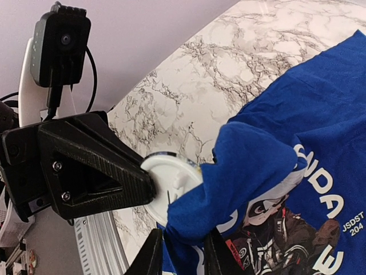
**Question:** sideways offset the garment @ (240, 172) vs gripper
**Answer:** About 1.1 inches to the right, I think.

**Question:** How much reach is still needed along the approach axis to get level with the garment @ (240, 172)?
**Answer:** Approximately 0.3 inches.

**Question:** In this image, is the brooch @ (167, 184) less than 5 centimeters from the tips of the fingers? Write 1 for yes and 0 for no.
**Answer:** 1

